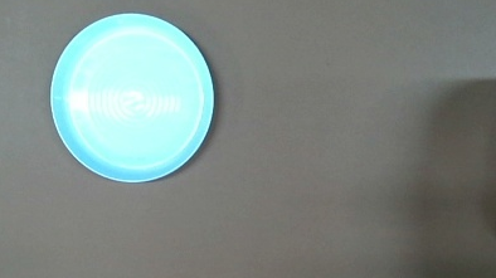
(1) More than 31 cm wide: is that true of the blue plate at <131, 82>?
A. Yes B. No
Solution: B. No
